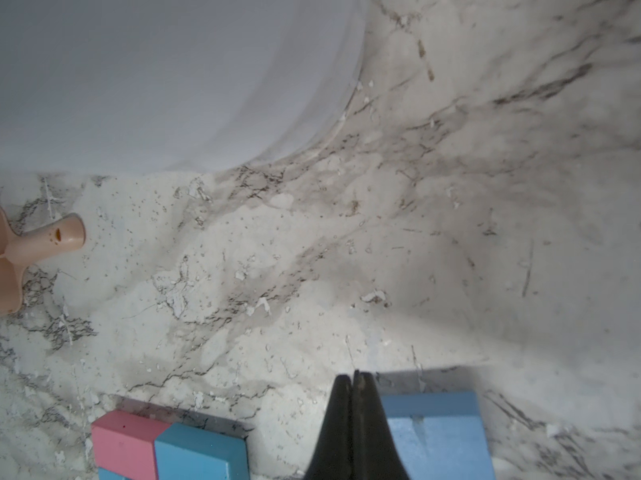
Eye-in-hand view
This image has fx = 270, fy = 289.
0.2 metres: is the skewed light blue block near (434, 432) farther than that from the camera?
No.
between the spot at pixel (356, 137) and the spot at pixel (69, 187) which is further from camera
The spot at pixel (69, 187).
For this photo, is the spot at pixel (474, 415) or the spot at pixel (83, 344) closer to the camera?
The spot at pixel (474, 415).
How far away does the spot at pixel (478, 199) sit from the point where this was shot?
0.100 metres.
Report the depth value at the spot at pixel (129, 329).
0.198 metres.
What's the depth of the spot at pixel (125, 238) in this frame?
0.190 metres.
